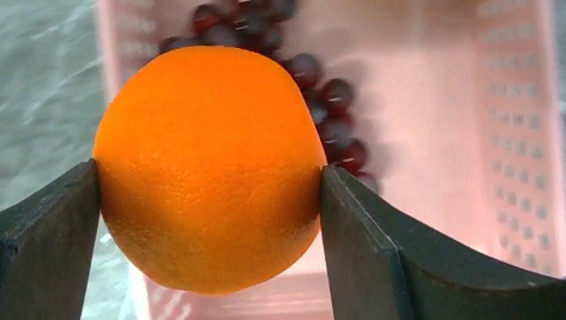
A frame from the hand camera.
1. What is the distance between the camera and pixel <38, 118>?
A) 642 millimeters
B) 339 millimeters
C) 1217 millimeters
B)
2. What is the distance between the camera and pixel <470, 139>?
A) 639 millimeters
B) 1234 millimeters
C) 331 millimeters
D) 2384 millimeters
C)
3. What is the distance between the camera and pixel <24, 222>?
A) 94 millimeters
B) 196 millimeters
A)
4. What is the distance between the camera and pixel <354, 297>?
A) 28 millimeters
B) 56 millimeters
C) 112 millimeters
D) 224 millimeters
C)
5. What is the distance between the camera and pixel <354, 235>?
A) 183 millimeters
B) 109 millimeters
B)
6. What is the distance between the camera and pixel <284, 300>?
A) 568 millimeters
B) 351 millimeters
B)
